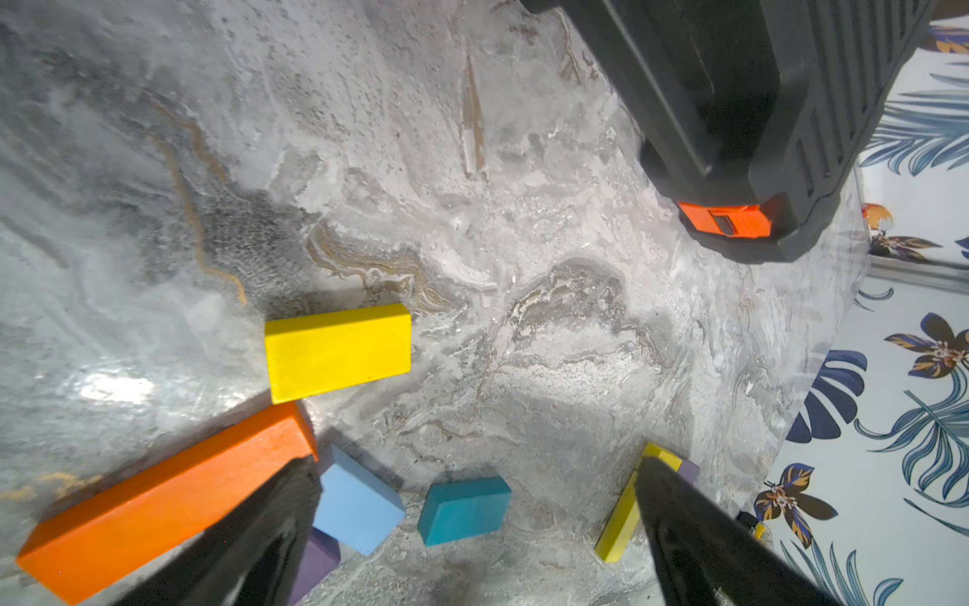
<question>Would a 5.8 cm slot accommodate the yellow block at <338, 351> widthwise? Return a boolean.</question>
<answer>True</answer>
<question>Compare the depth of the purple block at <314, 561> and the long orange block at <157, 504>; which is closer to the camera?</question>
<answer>The long orange block</answer>
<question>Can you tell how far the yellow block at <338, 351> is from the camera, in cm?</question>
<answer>14.8 cm</answer>
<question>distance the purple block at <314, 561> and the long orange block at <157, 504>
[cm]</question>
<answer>7.6 cm</answer>
